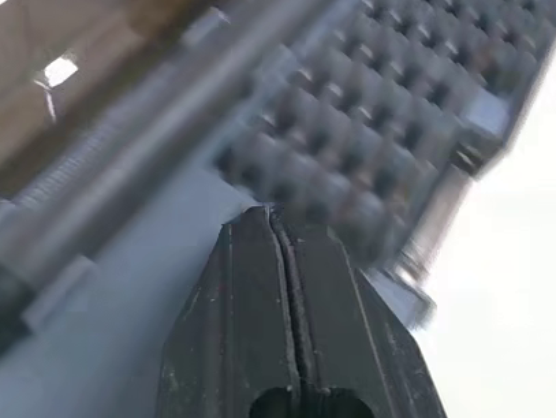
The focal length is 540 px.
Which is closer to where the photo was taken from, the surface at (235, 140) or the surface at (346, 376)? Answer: the surface at (346, 376)
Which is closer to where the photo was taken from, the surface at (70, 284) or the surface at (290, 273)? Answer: the surface at (290, 273)
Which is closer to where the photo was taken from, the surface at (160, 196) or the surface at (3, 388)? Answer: the surface at (3, 388)
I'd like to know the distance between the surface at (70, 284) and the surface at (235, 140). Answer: 0.057 meters
